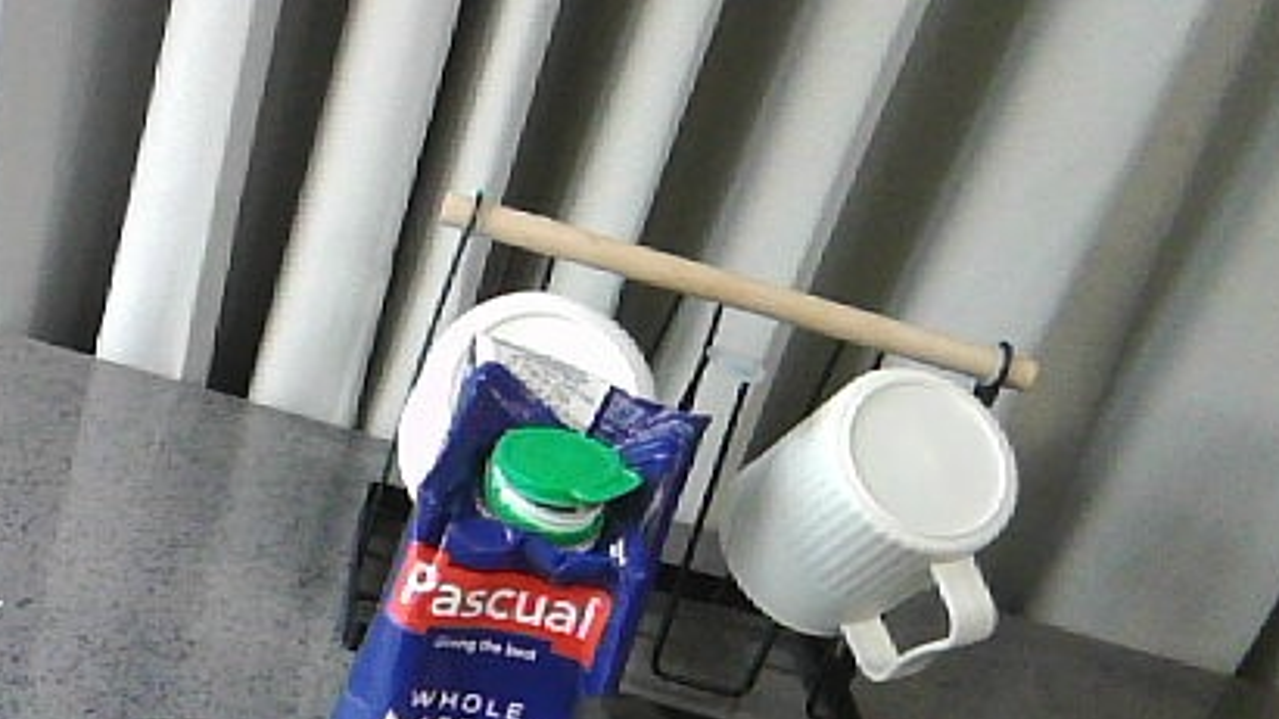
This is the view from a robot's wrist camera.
The cup at pixel <872, 508> less wide than 18 cm? yes
